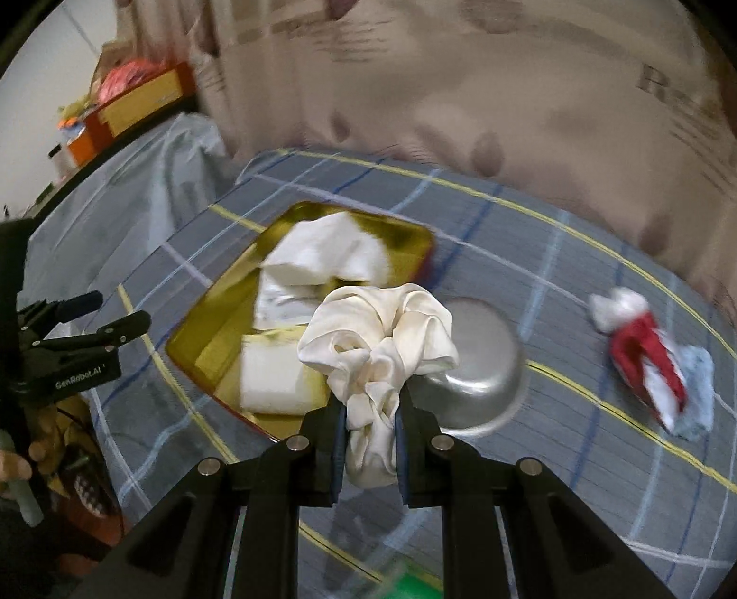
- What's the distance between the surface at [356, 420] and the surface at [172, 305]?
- My estimate is 33.6 cm.
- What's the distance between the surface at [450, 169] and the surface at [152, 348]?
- My estimate is 49.6 cm.
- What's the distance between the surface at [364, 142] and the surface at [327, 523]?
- My estimate is 55.6 cm.
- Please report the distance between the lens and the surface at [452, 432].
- I'd say 20.4 cm.
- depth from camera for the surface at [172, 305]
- Close to 31.5 cm.
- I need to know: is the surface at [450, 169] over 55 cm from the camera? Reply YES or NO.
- NO
